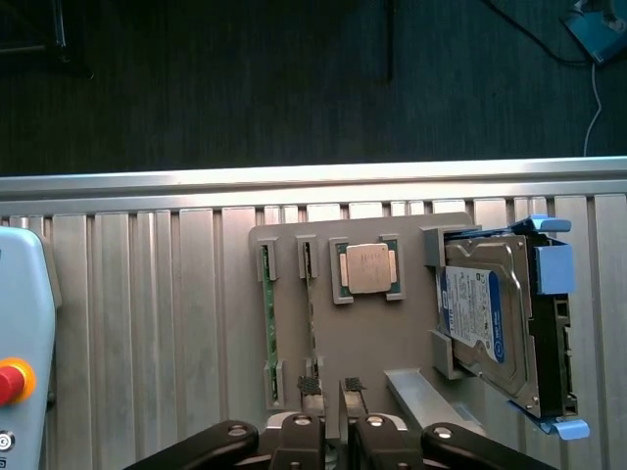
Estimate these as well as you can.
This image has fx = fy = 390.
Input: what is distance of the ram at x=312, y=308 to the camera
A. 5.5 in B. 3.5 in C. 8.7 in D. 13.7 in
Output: D
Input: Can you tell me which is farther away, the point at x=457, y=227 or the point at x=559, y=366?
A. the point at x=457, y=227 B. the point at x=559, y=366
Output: A
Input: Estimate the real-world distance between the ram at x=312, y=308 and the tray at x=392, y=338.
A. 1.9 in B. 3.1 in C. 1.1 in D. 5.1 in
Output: B
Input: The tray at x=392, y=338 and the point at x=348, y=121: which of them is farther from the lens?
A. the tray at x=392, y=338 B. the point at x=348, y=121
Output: B
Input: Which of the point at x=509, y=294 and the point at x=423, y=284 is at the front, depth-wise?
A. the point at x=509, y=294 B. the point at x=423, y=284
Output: A
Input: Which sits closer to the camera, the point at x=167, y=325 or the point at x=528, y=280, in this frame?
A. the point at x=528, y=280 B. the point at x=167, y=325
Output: A
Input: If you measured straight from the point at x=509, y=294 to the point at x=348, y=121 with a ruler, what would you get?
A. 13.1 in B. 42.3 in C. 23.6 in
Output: B
